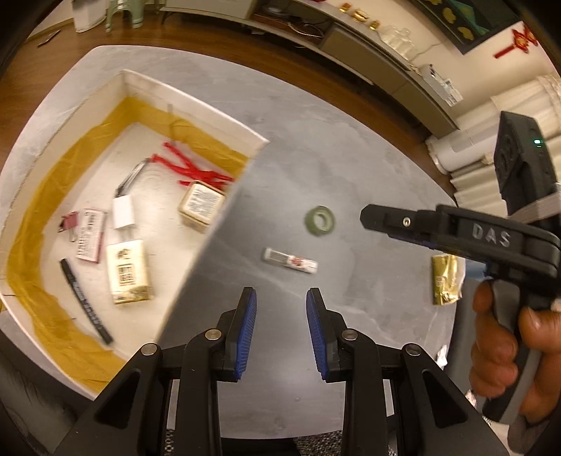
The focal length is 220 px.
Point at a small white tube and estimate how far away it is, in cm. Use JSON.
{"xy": [290, 260], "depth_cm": 32.0}
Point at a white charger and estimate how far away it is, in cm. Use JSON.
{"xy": [123, 212], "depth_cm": 22.5}
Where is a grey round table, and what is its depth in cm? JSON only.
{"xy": [351, 158], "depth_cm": 41.4}
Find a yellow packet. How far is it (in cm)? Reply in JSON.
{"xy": [128, 270], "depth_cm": 21.1}
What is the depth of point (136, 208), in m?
0.250
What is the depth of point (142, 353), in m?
0.060
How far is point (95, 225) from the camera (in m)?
0.211
